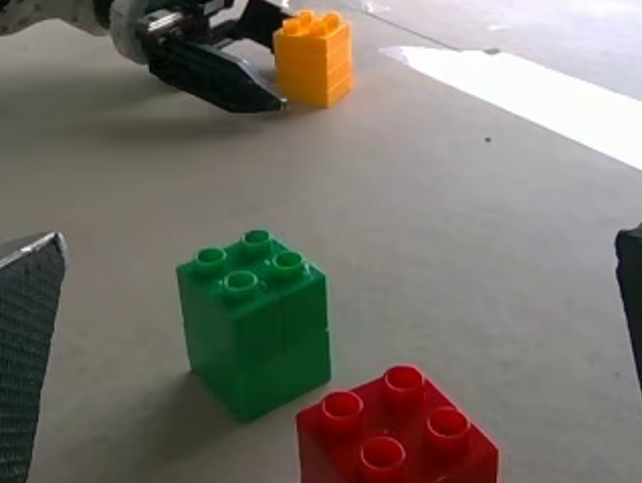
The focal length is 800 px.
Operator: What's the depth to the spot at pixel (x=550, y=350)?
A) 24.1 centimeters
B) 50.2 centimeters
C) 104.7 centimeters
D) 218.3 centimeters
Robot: A
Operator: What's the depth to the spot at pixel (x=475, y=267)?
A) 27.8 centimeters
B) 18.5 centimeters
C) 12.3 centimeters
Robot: A
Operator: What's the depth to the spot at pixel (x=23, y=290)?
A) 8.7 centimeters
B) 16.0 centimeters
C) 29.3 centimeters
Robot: A
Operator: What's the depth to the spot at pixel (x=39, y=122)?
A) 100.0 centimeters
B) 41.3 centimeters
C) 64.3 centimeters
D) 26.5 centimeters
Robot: B
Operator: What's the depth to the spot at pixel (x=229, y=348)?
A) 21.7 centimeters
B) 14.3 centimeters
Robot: A
